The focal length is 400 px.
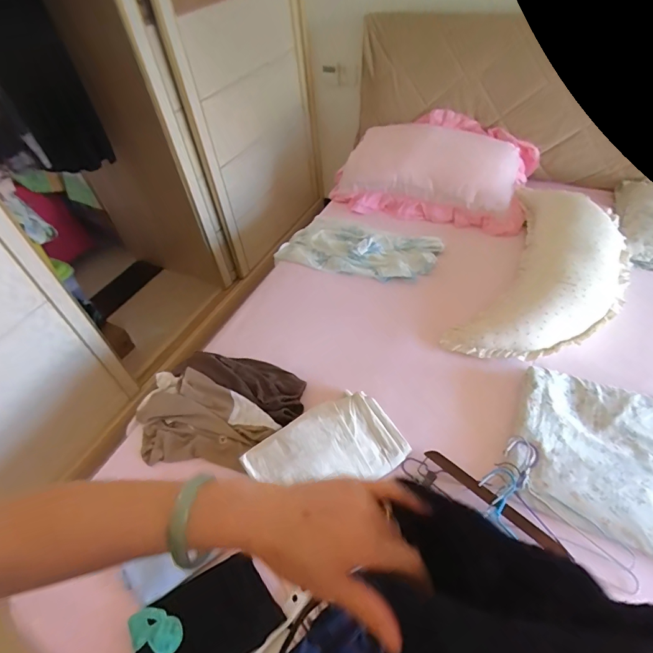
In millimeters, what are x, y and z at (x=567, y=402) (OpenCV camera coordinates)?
(548, 173, 916)

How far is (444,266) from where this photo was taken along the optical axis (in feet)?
4.348

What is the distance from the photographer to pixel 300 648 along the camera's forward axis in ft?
2.226

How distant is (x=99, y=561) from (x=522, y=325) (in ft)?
3.316

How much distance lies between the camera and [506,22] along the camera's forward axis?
140.0 cm

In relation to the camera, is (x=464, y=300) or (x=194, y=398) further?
(x=464, y=300)

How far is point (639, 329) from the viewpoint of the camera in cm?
103.8

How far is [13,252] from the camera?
3.408 ft

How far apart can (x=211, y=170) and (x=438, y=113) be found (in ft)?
3.144

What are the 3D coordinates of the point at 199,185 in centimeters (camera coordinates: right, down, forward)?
(-52.6, -58.3, 166.7)

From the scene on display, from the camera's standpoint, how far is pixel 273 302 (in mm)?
1315

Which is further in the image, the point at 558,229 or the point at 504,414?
the point at 558,229

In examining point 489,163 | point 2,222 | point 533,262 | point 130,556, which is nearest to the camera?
point 130,556

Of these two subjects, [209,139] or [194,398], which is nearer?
[194,398]

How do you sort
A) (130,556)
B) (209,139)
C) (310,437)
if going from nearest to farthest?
(130,556) → (310,437) → (209,139)

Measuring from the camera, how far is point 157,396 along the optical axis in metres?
1.072

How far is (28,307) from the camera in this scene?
1090 millimetres

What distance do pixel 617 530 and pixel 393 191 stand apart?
124.7 centimetres

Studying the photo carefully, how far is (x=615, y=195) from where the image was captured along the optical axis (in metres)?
1.484

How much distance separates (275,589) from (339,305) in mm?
787

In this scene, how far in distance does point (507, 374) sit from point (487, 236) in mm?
566

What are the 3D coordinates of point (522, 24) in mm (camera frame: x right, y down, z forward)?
(653, -1008, 1345)

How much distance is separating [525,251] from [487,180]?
320 mm
